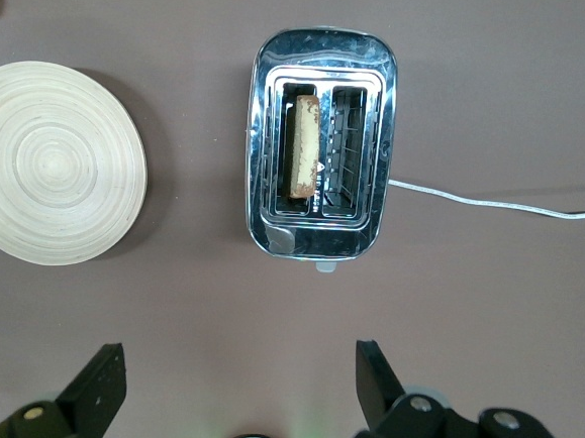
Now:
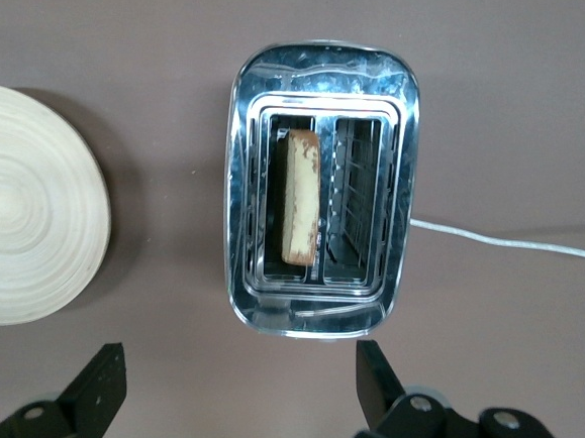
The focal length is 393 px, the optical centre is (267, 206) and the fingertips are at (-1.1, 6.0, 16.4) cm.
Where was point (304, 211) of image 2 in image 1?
[308, 151]
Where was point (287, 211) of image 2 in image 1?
[295, 155]
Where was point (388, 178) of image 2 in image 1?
[373, 133]
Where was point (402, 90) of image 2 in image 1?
[383, 64]
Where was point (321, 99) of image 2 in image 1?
[322, 71]
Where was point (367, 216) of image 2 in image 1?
[357, 166]
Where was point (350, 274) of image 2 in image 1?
[343, 211]
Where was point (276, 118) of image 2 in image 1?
[287, 87]
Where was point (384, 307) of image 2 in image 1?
[370, 236]
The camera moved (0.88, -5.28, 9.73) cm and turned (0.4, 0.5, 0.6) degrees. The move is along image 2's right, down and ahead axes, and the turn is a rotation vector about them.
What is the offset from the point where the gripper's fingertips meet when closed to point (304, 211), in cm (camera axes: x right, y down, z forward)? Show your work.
Match in image 1: (308, 151)
Lens distortion: small
With the camera's turn undone = (308, 151) rotated by (-0.4, -0.5, -0.6) degrees = (304, 153)
Shift in y = 153 - 211 = -58 px
Pixels from centre = 153 - 206 = -53 px
Depth = (focal length * move down - pixels from centre * move ahead) / shift = (393 * (-5.28) - (-53) * 9.73) / (-58) = (-2075.04 - (-515.69)) / (-58) = -1559.35 / (-58) = 26.9 cm
Right of the camera = (x - centre x) * depth / focal length = (304 - 267) * 26.9 / 393 = 2.5 cm
Down from the camera = (y - centre y) * depth / focal length = (211 - 206) * 26.9 / 393 = 0.3 cm
From the fingertips = (right, down, depth) - fingertips = (2.5, 0.3, 26.9) - (-1.1, 6.0, 16.4) = (3.6, -5.7, 10.5) cm
Between the fingers? no
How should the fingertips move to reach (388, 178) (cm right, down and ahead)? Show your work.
Match in image 1: (373, 133)
Lens distortion: small
With the camera's turn undone = (373, 133) rotated by (-0.4, -0.5, -0.6) degrees = (368, 135)
Shift in y = 135 - 178 = -43 px
Pixels from centre = 135 - 206 = -71 px
Depth = (focal length * move down - pixels from centre * move ahead) / shift = (393 * (-5.28) - (-71) * 9.73) / (-43) = (-2075.04 - (-690.83)) / (-43) = -1384.21 / (-43) = 32.2 cm
Right of the camera = (x - centre x) * depth / focal length = (388 - 267) * 32.2 / 393 = 9.9 cm
Down from the camera = (y - centre y) * depth / focal length = (178 - 206) * 32.2 / 393 = -2.3 cm
From the fingertips = (right, down, depth) - fingertips = (9.9, -2.3, 32.2) - (-1.1, 6.0, 16.4) = (11.0, -8.3, 15.8) cm
Between the fingers? no
